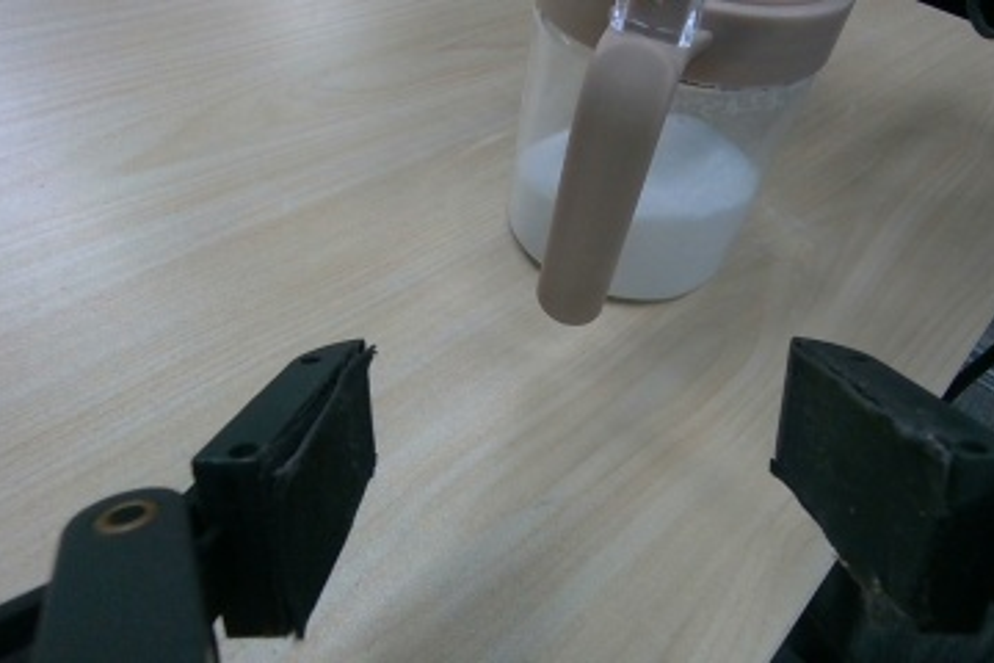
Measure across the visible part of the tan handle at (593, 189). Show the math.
True span: about 6.8 cm
Opposite edges: (547, 310), (652, 40)
Span in pixels = sqrt((652 - 547)^2 + (310 - 40)^2) = 290 px
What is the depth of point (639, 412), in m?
0.17
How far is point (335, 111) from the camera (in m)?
0.25
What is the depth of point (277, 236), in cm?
19.9
